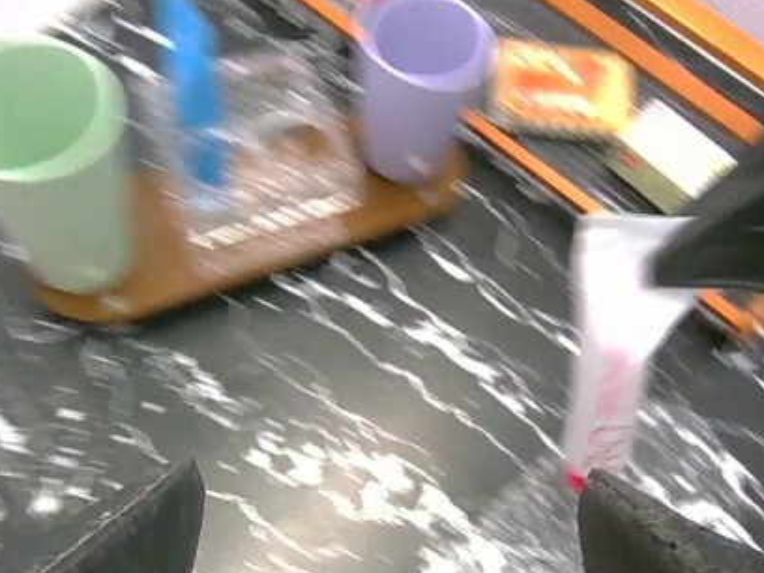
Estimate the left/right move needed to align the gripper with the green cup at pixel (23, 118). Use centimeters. Left 19.8 cm
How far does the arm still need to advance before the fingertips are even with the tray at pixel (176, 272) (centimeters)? 27.1 cm
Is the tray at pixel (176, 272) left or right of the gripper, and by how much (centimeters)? Left 13.7 cm
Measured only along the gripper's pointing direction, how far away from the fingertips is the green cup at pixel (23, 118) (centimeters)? 27.7 cm
